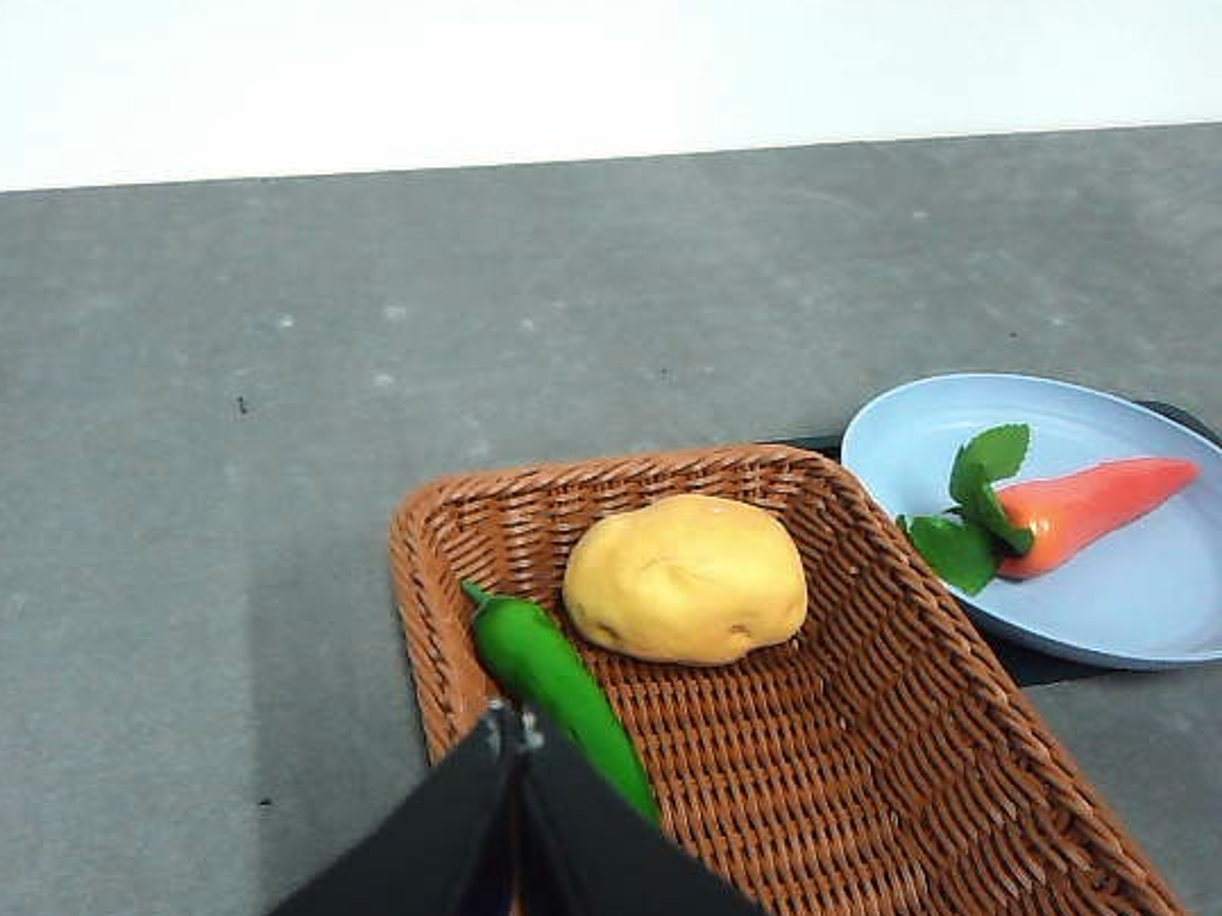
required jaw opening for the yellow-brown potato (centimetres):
6
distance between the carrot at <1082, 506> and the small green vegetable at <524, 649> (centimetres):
27
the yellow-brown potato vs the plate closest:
yellow-brown potato
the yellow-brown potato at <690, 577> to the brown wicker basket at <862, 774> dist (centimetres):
10
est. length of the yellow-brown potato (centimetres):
9
